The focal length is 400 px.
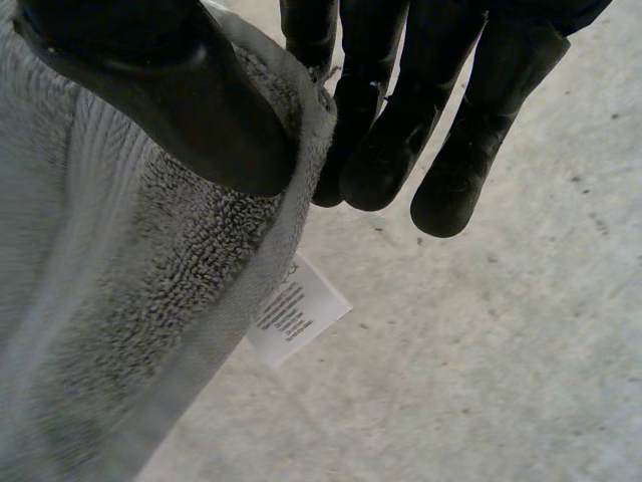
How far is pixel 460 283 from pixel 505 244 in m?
0.090

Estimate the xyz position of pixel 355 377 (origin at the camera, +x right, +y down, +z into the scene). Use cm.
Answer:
(5.4, 19.7, 55.9)

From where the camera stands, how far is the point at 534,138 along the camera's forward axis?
612 millimetres

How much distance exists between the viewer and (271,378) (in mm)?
564

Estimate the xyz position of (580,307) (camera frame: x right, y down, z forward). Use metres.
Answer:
(0.377, 0.101, 0.562)

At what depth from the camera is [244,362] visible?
57.0 centimetres

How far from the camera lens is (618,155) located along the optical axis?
60.1 centimetres

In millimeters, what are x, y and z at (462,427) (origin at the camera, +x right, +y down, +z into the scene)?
(200, 261, 539)

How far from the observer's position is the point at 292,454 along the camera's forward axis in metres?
0.542

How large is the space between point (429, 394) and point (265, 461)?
0.246 m

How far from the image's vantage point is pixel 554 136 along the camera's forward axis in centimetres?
61.1

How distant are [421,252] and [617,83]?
0.419m

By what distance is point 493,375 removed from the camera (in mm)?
551

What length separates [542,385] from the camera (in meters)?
0.545

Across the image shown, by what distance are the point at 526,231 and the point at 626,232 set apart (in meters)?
0.146

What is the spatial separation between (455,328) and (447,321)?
15 mm

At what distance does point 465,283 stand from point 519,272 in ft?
0.262

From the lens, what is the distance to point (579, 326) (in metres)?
0.557
